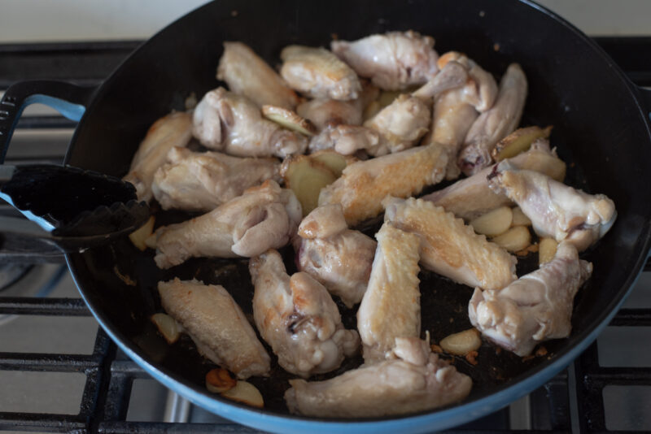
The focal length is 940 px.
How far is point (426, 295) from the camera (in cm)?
54.3
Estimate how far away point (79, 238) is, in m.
0.473
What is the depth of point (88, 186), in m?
0.509
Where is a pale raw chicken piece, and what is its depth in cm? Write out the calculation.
Location: (382, 387)
Edge pixels: (286, 401), (467, 375)
Span in the image = sqrt((467 - 286)**2 + (401 - 375)**2) = 183 px
Real span ~ 9.2 cm
Distance = focal length * real span / span in the image = 940 * 9.2 / 183 = 47.3 cm
